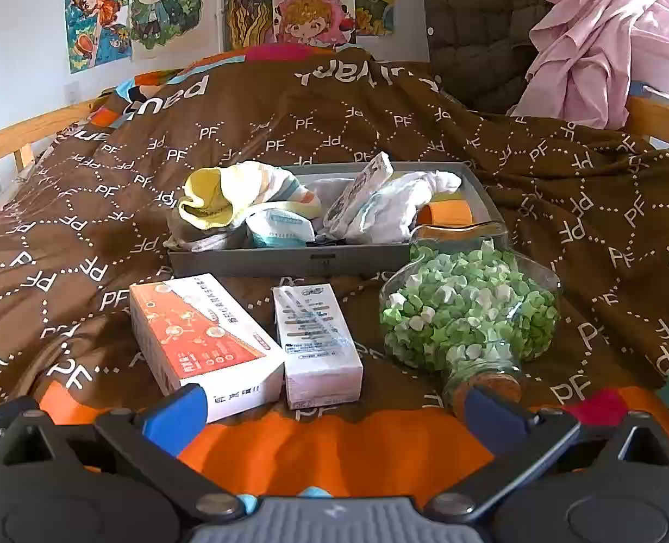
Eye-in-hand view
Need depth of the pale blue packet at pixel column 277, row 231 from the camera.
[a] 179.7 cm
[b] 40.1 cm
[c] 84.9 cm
[b] 40.1 cm
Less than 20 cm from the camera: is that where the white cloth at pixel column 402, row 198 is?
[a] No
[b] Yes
[a] No
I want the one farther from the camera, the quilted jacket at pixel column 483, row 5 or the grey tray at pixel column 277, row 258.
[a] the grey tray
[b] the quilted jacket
[b] the quilted jacket
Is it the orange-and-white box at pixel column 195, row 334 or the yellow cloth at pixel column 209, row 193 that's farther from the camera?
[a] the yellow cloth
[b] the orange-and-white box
[a] the yellow cloth
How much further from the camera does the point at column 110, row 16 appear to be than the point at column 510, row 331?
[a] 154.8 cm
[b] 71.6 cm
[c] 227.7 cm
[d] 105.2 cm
[b] 71.6 cm
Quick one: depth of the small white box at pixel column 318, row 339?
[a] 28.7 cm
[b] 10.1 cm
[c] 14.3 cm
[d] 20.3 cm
[a] 28.7 cm
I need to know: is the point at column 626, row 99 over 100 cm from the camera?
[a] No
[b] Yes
[a] No
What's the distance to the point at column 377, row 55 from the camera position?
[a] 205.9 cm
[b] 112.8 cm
[b] 112.8 cm
